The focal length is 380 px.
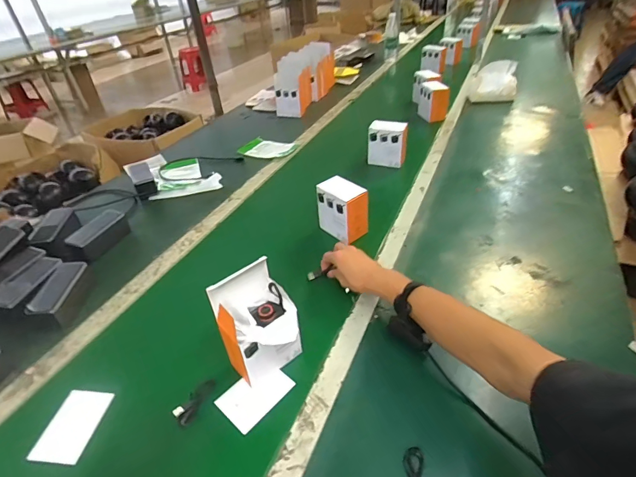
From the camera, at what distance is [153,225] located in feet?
3.328

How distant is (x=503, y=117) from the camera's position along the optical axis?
55.16 inches

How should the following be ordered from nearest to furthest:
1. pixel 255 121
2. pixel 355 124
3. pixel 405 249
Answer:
pixel 405 249 → pixel 355 124 → pixel 255 121

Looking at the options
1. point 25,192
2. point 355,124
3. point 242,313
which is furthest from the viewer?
point 25,192

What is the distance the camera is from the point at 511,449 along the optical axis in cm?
47.3

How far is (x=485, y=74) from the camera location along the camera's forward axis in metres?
1.379

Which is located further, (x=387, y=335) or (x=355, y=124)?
(x=355, y=124)

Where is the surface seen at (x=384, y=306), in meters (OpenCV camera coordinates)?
(0.115, 0.118, 0.655)

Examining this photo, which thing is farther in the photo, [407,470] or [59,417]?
[59,417]

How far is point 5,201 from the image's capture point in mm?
1512

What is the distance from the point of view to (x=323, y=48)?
5.018 feet

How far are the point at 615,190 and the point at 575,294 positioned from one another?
1.537ft

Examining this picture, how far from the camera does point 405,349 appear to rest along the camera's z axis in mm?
592

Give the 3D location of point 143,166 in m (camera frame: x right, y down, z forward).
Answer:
(-0.481, -0.200, 1.042)

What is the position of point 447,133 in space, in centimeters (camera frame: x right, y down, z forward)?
(41.6, -33.8, 121.6)

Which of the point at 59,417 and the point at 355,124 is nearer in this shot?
the point at 59,417

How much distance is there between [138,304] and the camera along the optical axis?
0.719m

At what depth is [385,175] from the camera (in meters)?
1.107

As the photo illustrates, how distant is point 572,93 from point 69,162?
2.183 meters

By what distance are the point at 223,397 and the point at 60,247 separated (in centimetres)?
49.7

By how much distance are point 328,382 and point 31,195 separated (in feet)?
5.311

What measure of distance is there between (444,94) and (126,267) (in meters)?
1.108
